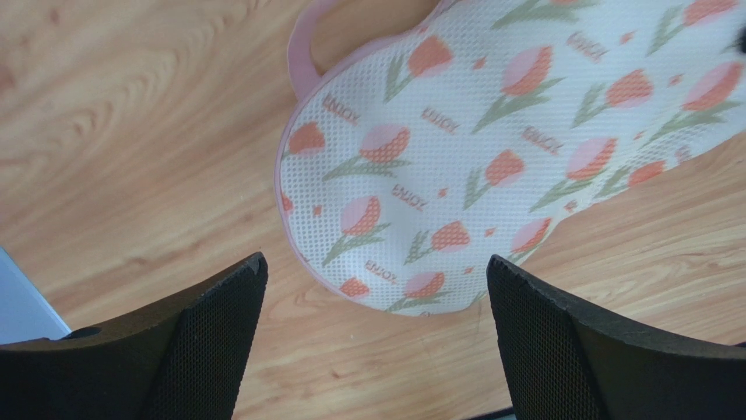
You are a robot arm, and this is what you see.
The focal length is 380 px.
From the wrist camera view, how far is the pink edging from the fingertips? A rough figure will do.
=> 136 millimeters
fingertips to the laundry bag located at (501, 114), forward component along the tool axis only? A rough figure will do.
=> 101 millimeters
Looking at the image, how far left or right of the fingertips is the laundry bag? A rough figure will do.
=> Right by 70 millimeters
